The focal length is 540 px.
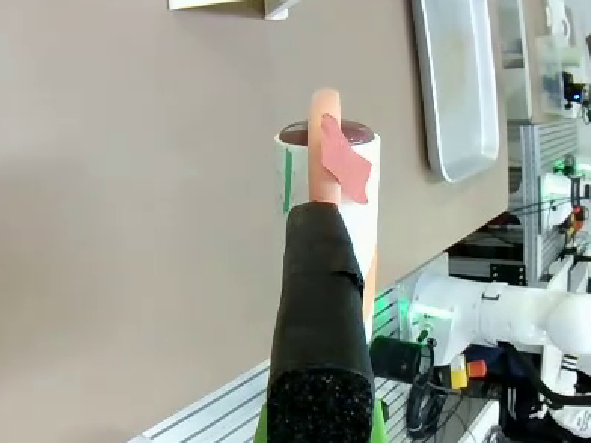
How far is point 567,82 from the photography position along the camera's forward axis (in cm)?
190.4

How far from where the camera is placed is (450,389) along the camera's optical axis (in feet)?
3.77

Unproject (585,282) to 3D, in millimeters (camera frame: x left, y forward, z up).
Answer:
(-1527, 2582, -289)

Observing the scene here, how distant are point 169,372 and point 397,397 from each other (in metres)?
0.73

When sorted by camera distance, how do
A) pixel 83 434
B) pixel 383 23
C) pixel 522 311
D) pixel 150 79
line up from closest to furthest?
pixel 83 434 < pixel 150 79 < pixel 383 23 < pixel 522 311

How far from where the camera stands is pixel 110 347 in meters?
0.39

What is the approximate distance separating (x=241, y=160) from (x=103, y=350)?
0.688ft

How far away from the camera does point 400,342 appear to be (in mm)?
983

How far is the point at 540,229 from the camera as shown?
6.475ft

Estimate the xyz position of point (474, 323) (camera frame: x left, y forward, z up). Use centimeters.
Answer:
(-35.0, 101.3, -19.4)

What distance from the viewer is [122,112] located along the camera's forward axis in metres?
0.39

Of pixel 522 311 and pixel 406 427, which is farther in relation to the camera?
pixel 406 427

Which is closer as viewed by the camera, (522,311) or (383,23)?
(383,23)

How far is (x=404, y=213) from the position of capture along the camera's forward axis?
2.443ft

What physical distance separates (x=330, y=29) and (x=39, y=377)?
46.6 centimetres

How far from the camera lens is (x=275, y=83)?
1.720ft

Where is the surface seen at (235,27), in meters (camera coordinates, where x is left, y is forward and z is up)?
(0.053, 0.478, 0.178)

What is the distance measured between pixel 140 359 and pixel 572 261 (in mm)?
2392

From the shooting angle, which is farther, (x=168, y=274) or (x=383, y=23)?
(x=383, y=23)

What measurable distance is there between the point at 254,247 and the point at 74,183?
0.20m

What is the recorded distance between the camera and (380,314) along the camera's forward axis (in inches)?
39.05

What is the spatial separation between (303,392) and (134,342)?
1.131 ft

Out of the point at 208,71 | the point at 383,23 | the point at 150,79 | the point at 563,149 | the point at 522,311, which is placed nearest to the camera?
the point at 150,79
